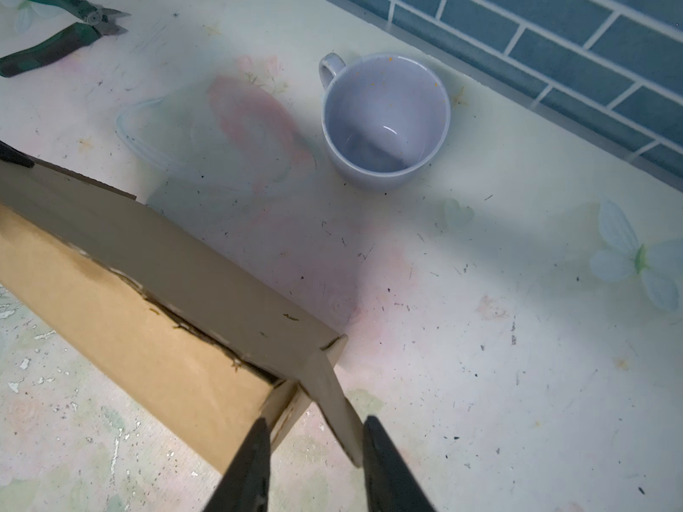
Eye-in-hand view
What forward distance along the approach axis separates the fingertips from the cup, in inches? Return JSON.
Answer: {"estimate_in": 11.7}
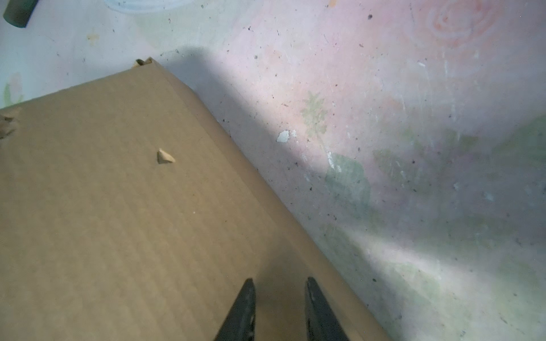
What forward distance along the approach axis separates the fingertips from the box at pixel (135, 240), in inches? Return JSON.
Answer: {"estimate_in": 0.5}
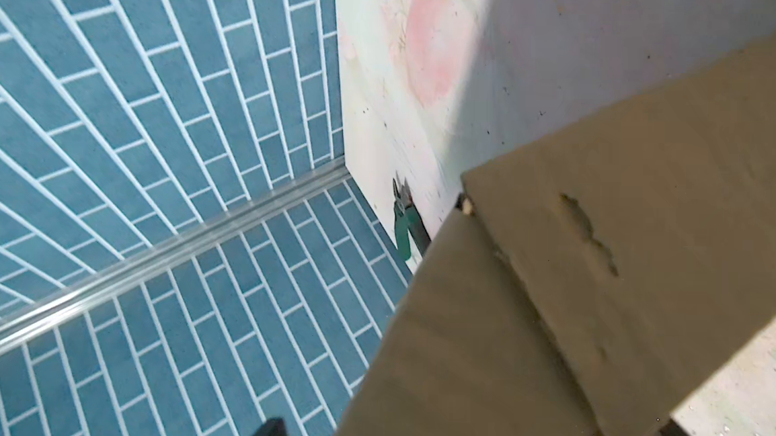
What forward distance along the approach axis separates the fingertips from the box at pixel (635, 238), in inches? Return JSON.
Answer: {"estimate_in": 0.6}
